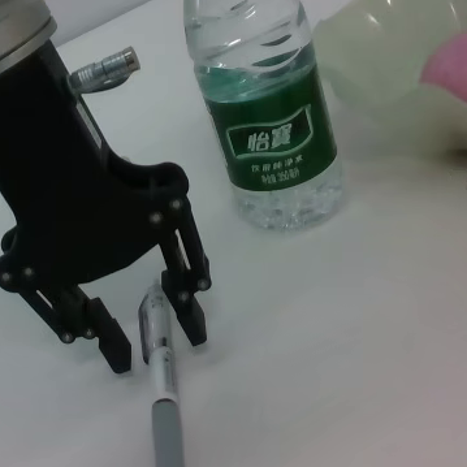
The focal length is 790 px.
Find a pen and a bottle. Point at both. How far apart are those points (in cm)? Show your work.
Pen: at (155, 310), depth ≈ 38.8 cm
Bottle: at (247, 27), depth ≈ 36.6 cm
Offset in the image plane ≈ 14.1 cm
Depth offset = 38.8 − 36.6 = 2.2 cm
Distance = √(offset in the image plane² + depth offset²) = √(14.1² + 2.2²) = 14.3 cm
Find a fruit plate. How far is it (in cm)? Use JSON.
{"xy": [375, 47], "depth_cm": 50.8}
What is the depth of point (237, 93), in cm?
38.0
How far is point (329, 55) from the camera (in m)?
0.483
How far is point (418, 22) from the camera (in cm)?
51.6
